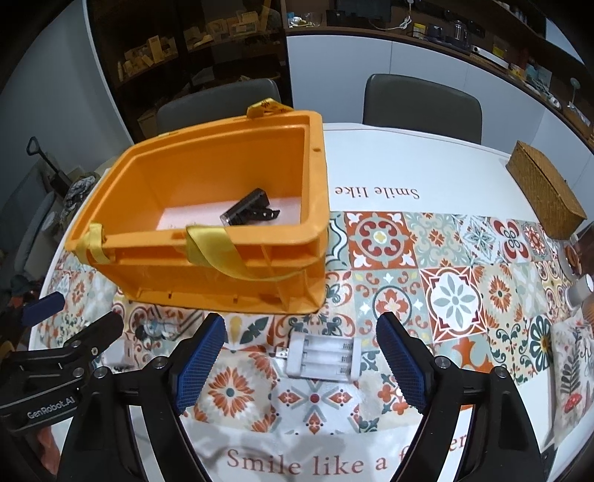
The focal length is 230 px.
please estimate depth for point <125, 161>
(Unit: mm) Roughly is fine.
246

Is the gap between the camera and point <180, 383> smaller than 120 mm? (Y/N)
Y

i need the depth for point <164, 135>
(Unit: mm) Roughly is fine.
247

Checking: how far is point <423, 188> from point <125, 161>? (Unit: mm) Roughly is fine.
495

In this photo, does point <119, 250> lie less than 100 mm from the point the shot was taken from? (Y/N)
N

